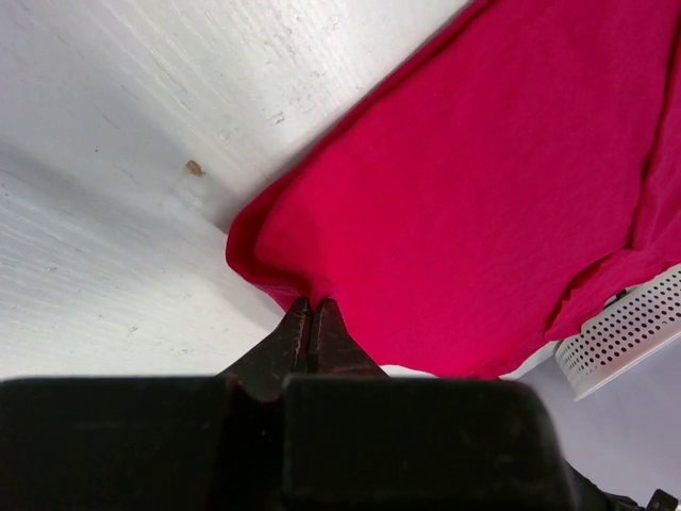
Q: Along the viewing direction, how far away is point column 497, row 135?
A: Around 18.0 centimeters
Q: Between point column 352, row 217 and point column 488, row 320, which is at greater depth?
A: Point column 488, row 320
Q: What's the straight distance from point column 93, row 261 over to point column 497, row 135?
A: Around 16.5 centimeters
